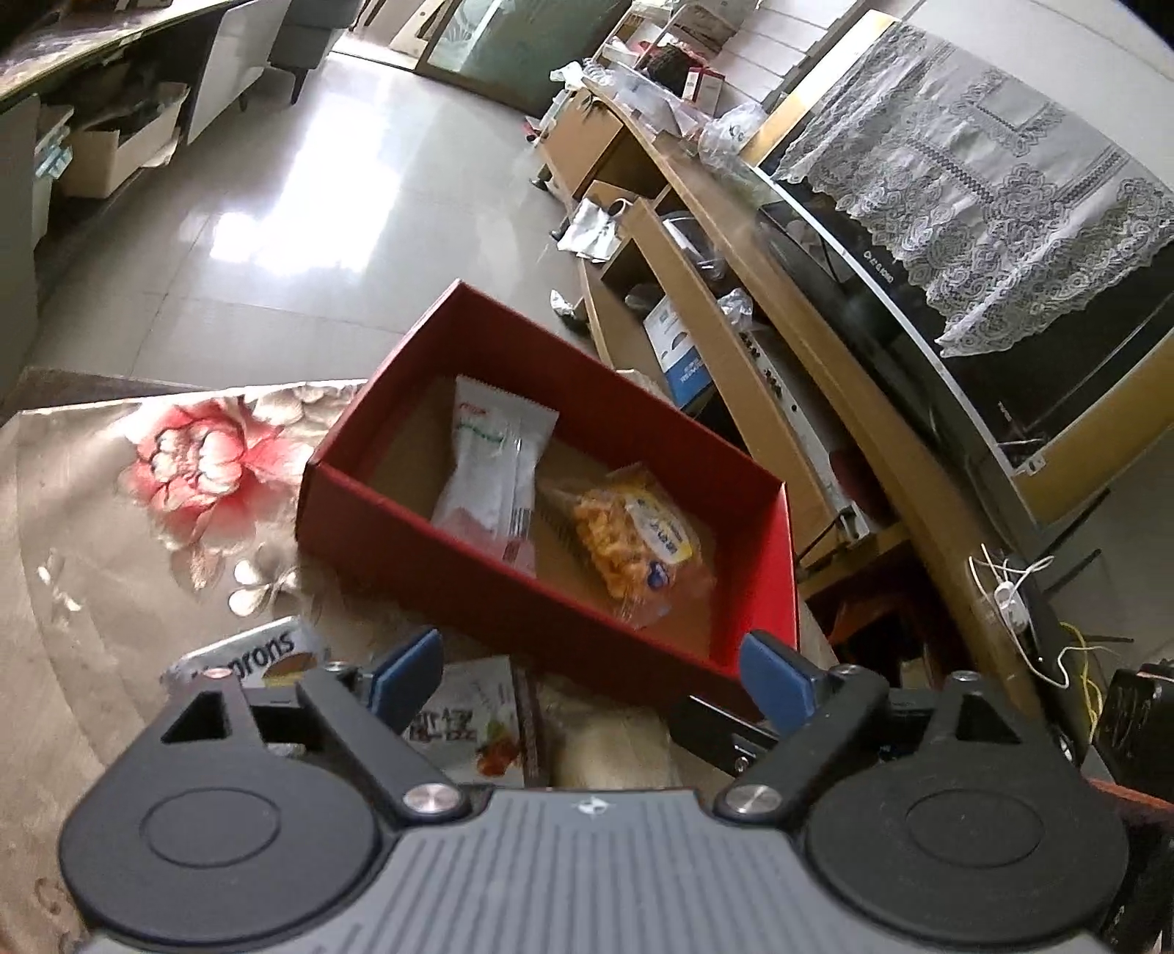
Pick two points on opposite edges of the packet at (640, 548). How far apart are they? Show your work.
True size ≈ 9.0 cm
Edge pixels: (599, 483), (675, 604)
Size in pixels = √((675 − 599)² + (604 − 483)²) = 143 px
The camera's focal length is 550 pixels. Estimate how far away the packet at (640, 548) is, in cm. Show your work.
Distance = focal length × true size ÷ size in pixels = 550 × 9.0 ÷ 143 = 34.6 cm
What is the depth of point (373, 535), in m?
0.23
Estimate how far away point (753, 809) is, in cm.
5.8
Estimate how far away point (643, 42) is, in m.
1.26
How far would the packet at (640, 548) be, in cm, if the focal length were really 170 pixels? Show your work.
Distance = focal length × true size ÷ size in pixels = 170 × 9.0 ÷ 143 = 10.7 cm
